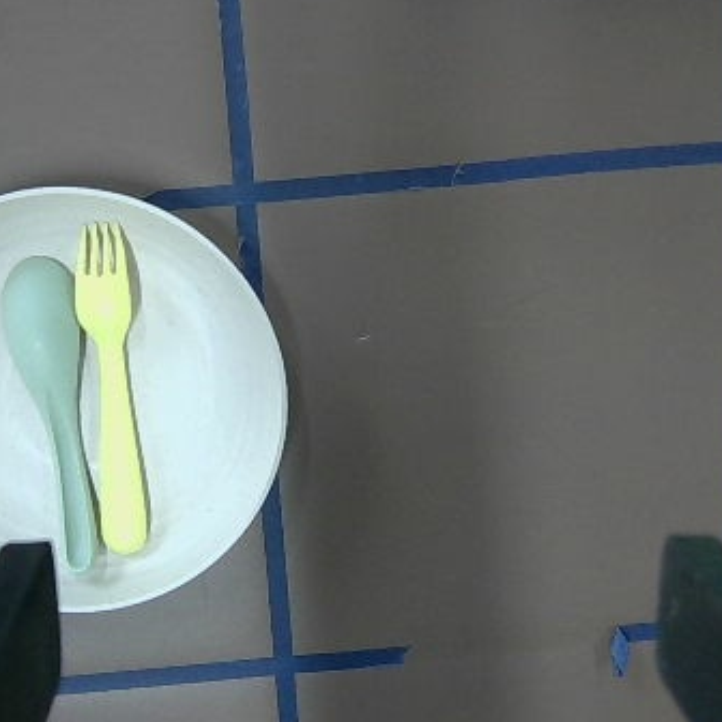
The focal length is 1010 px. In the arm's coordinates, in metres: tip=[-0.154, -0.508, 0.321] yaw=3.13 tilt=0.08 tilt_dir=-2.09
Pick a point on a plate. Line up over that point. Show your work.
Plate: pixel (203, 394)
Spot straight below the gripper: (296, 316)
Gap right in the image ≈ -0.046 m
Gap up in the image ≈ -0.037 m
Image right, in the arm's axes = (cos(yaw), sin(yaw)) = (cos(3.13), sin(3.13)) = (-1.000, 0.012)
Image up, in the arm's axes = (-sin(yaw), cos(yaw)) = (-0.012, -1.000)
Move = gap right × image right + gap up × image up = -0.046 × (-1.000, 0.012) + (-0.037) × (-0.012, -1.000) = (0.046, 0.036) m
Target = tip + move = (-0.154, -0.508) + (0.046, 0.036) = (-0.108, -0.472) m
Length of the move = √(0.046² + 0.036²) = 0.058 m
Lined up to begin with (within 0.02 m)? 0.058 ≥ 0.02, so no
